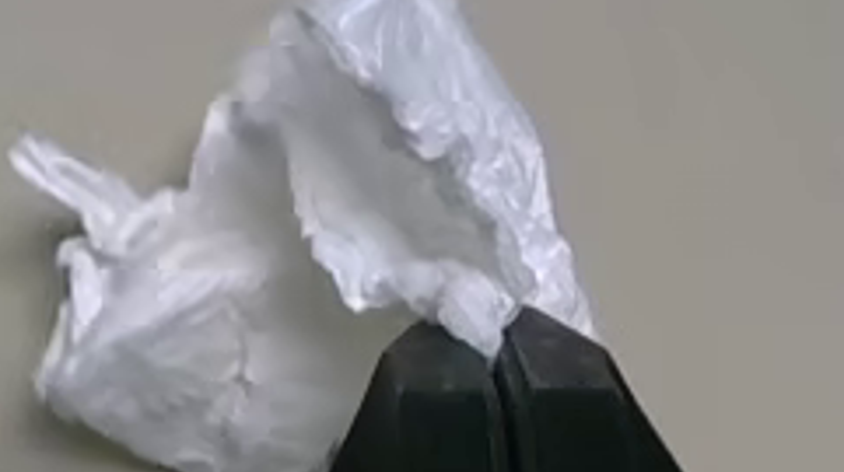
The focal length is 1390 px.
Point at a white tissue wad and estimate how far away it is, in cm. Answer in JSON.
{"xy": [362, 201], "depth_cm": 13.2}
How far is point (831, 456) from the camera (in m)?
0.17
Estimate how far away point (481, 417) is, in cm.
10.3
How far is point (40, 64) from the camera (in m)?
0.19
